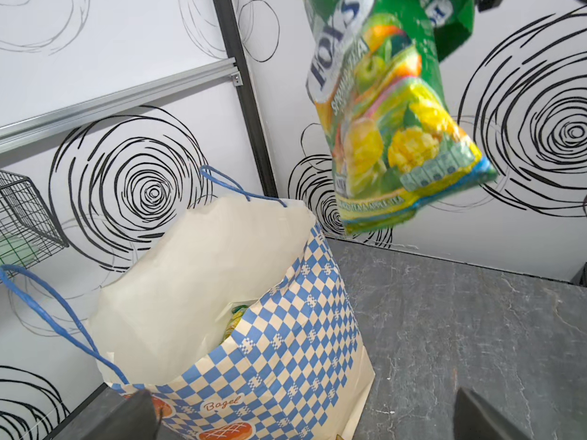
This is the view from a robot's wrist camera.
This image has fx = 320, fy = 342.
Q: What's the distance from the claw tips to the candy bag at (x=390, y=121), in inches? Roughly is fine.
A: 6
